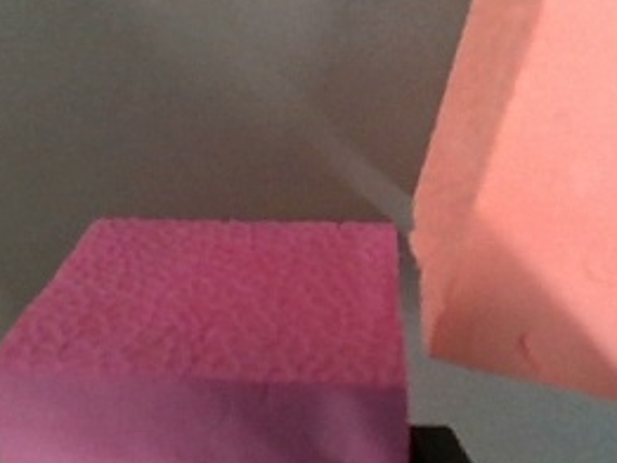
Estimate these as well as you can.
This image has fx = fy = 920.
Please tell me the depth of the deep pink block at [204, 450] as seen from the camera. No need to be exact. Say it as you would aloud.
one hundred twenty-nine millimetres

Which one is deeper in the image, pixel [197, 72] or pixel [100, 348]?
pixel [197, 72]

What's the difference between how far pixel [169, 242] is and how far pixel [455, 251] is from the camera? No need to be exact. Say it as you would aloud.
fifty millimetres

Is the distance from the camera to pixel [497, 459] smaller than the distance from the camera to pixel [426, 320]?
no

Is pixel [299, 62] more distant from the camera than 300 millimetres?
no

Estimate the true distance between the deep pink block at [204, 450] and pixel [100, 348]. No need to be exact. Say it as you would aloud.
twenty-one millimetres

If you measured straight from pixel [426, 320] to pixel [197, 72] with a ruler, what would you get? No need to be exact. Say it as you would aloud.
sixty-nine millimetres

